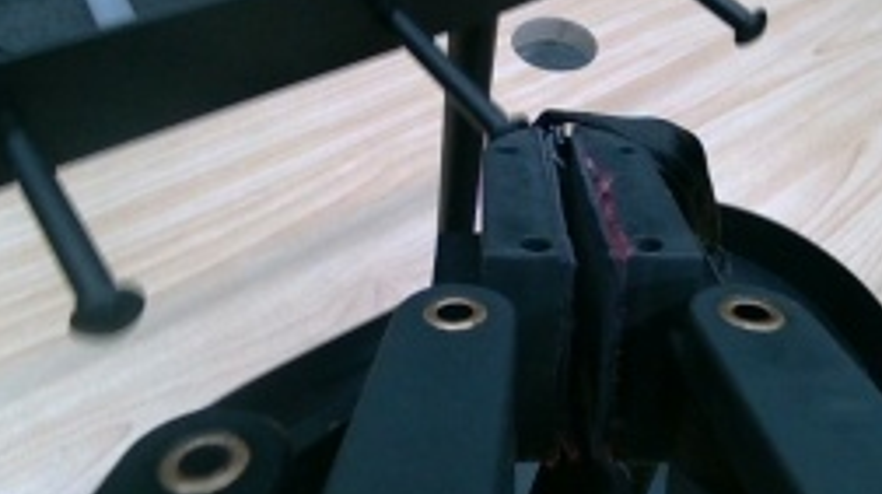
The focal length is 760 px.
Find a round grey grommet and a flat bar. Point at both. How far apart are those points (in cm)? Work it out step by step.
Round grey grommet: at (554, 43), depth ~ 44.1 cm
Flat bar: at (267, 54), depth ~ 13.6 cm
Difference across the image ~ 9.2 cm
Depth difference = 44.1 - 13.6 = 30.5 cm
Total distance = sqrt(difference across the image**2 + depth difference**2) = sqrt(9.2**2 + 30.5**2) = 31.9 cm
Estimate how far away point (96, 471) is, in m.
0.262
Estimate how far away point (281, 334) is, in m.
0.303
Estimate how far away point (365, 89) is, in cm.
40.4
